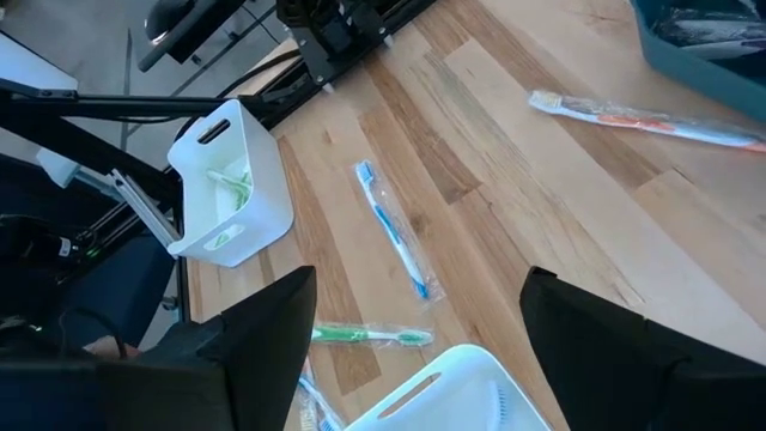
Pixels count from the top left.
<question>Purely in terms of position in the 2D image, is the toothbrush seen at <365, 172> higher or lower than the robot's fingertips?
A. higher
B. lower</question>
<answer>A</answer>
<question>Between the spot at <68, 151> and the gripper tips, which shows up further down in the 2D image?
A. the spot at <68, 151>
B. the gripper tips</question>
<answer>B</answer>
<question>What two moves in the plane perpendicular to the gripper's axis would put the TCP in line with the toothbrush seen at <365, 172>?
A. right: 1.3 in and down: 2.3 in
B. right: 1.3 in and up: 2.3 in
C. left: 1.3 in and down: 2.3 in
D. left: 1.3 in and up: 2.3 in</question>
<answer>C</answer>
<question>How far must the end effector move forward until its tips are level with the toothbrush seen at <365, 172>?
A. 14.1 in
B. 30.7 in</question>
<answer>A</answer>
